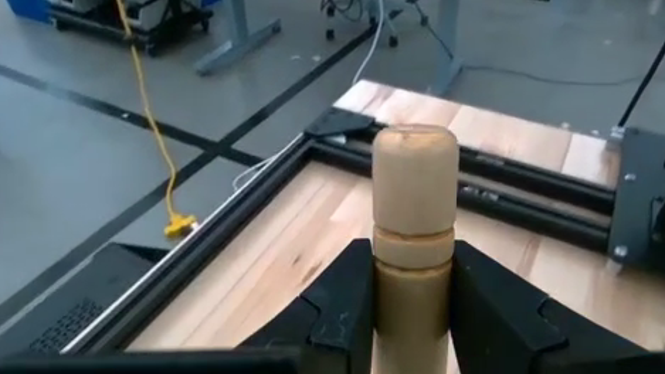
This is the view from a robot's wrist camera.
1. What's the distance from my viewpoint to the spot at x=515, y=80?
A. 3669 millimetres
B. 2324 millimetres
B
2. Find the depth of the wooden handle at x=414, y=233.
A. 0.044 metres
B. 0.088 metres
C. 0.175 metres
B
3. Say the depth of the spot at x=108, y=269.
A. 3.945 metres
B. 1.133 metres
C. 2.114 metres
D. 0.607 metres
D
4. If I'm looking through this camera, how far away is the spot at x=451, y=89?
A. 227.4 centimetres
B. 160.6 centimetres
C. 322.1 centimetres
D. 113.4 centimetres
A
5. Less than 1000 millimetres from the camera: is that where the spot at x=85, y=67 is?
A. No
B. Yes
A
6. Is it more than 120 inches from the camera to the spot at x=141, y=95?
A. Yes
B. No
B
